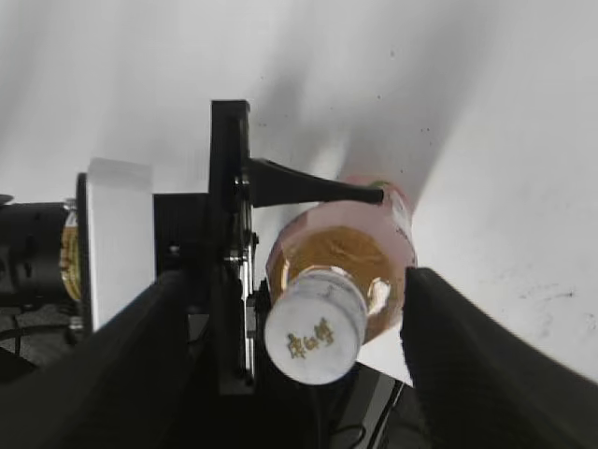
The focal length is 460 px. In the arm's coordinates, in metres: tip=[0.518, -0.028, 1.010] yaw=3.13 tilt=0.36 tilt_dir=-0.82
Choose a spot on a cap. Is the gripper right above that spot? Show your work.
Cap: at (315, 340)
Where the gripper would land: (310, 283)
Offset right in the image: about 0.003 m
Offset up in the image: about -0.014 m
Image right, in the arm's axes = (cos(yaw), sin(yaw)) = (cos(3.13), sin(3.13)) = (-1.000, 0.012)
Image up, in the arm's axes = (-sin(yaw), cos(yaw)) = (-0.012, -1.000)
Move = offset right * image right + offset up * image up = 0.003 * (-1.000, 0.012) + (-0.014) * (-0.012, -1.000) = (-0.003, 0.014) m
Target = tip + move = (0.518, -0.028) + (-0.003, 0.014) = (0.515, -0.014) m
Length of the move = sqrt((-0.003)^2 + 0.014^2) = 0.014 m
Lined up (within 0.02 m)? 0.014 < 0.02, so yes
